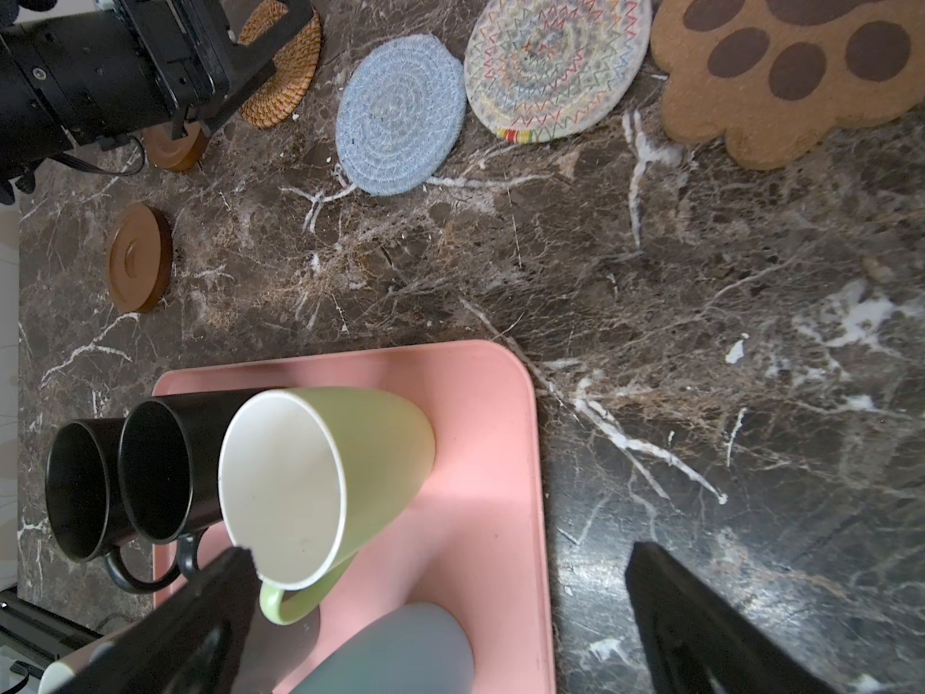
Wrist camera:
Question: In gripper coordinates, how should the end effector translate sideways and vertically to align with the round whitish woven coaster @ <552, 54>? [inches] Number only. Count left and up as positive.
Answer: (-2.7, 5.0)

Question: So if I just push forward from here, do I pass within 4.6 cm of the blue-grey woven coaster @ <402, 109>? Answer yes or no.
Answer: No

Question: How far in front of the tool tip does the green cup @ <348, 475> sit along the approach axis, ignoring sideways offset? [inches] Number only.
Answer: 2.4

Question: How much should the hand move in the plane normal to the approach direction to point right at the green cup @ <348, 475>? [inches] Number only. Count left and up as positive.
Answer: (1.5, -1.2)

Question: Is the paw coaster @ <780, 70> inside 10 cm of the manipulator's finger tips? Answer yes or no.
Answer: No

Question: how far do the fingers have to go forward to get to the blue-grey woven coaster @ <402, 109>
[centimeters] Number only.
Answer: 25.2

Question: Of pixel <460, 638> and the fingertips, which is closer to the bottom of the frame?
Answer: Pixel <460, 638>

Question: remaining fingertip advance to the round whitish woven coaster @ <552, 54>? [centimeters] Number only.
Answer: 21.1

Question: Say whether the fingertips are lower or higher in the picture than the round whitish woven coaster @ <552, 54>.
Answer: Lower

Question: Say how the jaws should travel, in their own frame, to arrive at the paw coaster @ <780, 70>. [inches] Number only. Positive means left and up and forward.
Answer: (-6.3, 4.4, 5.9)

